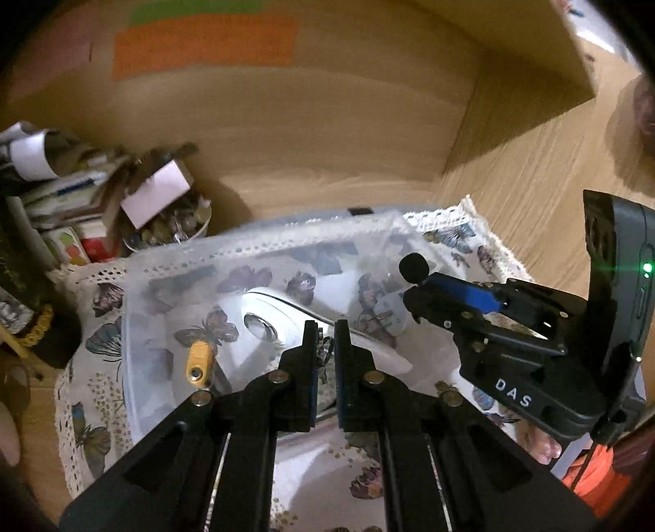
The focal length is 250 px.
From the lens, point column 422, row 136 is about 14 inches away.
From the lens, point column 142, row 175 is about 7 inches away.
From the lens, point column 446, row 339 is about 9 inches away.
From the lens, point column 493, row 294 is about 6 inches away.
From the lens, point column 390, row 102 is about 11 inches away.
